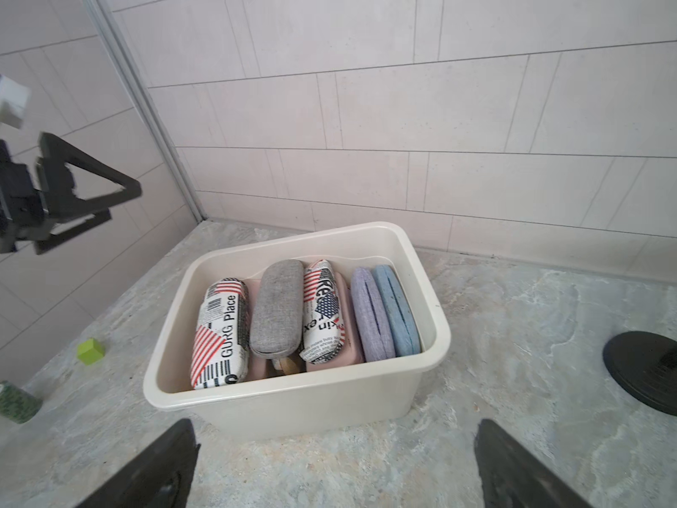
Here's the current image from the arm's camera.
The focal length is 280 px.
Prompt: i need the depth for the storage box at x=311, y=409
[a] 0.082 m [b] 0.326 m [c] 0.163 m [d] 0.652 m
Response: b

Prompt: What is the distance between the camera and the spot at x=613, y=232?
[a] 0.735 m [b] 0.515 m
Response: b

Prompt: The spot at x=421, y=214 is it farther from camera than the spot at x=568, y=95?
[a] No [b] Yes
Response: b

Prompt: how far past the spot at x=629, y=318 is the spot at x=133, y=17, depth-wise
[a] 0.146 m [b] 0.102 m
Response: a

